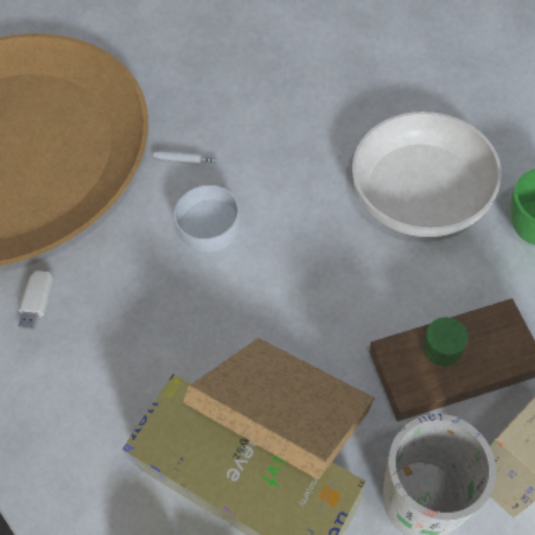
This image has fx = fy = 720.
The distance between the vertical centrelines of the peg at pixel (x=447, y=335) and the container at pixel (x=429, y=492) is 3.9 inches.
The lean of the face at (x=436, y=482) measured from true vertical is 90°.
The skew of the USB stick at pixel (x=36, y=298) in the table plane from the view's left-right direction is 83°.
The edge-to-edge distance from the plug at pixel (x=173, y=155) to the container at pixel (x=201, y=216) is 1.5 inches.
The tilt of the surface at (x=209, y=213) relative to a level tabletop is 0°.
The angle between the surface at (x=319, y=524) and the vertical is 90°.
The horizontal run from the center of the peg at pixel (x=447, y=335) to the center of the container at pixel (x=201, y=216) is 8.1 inches.
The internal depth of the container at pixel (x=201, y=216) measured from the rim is 0.7 inches.
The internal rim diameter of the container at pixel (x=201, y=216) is 1.9 inches.
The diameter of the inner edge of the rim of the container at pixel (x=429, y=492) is 2.0 inches.
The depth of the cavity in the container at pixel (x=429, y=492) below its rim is 3.3 inches.
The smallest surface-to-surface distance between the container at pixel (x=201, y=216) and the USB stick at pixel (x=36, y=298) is 4.1 inches.
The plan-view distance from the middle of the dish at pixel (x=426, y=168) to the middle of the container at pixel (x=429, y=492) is 9.7 inches.
